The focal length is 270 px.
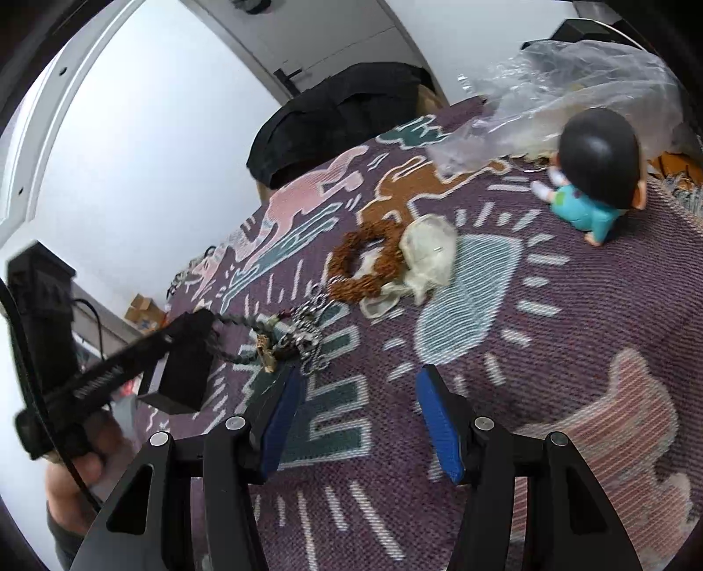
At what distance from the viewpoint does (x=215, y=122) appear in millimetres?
1223

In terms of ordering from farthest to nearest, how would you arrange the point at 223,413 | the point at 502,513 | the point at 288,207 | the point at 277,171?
1. the point at 277,171
2. the point at 288,207
3. the point at 223,413
4. the point at 502,513

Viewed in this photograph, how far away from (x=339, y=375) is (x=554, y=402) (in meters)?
0.142

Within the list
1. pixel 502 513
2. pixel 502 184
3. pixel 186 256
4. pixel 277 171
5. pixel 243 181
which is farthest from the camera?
pixel 186 256

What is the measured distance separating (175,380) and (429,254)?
0.294 metres

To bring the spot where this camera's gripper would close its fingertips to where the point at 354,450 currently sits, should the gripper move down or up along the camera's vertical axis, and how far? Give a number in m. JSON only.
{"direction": "down", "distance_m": 0.054}

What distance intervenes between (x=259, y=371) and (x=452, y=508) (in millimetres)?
203

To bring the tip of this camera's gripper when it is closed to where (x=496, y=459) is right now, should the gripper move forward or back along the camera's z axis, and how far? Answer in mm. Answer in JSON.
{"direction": "back", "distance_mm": 71}

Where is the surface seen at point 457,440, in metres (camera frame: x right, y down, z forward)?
(0.031, 0.041, 0.070)

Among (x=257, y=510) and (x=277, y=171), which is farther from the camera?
(x=277, y=171)

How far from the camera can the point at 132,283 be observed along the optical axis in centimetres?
192.1

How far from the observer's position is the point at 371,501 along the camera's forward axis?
0.123 meters

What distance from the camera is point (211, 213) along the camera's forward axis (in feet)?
5.428

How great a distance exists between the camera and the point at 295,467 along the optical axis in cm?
16.1

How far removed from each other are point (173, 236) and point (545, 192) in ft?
7.331

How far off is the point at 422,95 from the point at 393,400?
0.608 meters

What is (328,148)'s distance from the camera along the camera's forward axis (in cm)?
56.8

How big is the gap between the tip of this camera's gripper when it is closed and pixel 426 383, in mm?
37

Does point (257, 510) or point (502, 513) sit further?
point (257, 510)

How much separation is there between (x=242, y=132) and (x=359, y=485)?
1.787 metres

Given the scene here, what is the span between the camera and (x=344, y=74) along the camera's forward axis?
1.605 ft

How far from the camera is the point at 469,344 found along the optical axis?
0.150 m

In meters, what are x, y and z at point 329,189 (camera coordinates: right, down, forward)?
(-0.042, -0.179, 0.405)

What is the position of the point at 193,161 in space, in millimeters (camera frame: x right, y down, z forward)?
(-1063, -923, 1362)

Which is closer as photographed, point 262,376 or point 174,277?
point 262,376

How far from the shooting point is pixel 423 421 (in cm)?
13.8

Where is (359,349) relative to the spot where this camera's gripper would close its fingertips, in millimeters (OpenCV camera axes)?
(2, -2, 65)
